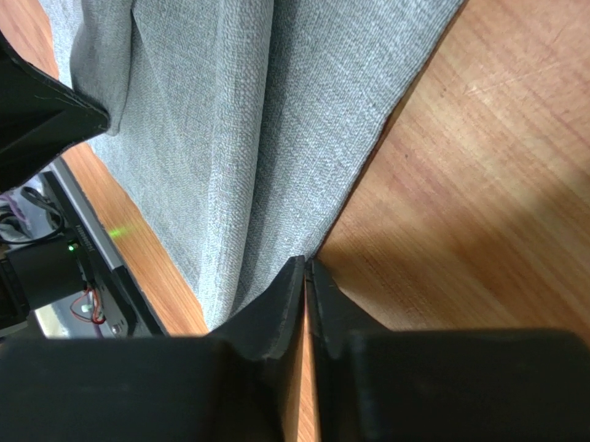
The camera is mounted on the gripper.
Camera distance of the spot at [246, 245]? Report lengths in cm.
Approx. 17.6 cm
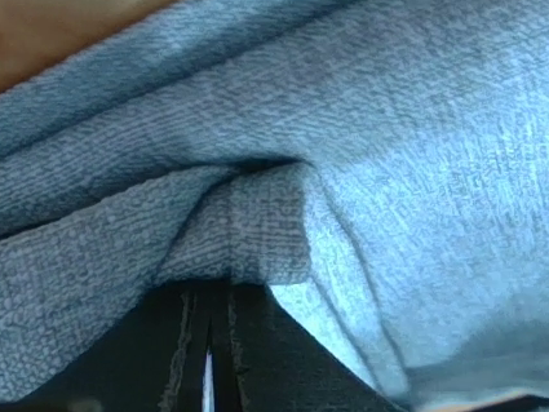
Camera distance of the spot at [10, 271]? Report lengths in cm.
Approx. 11.2 cm
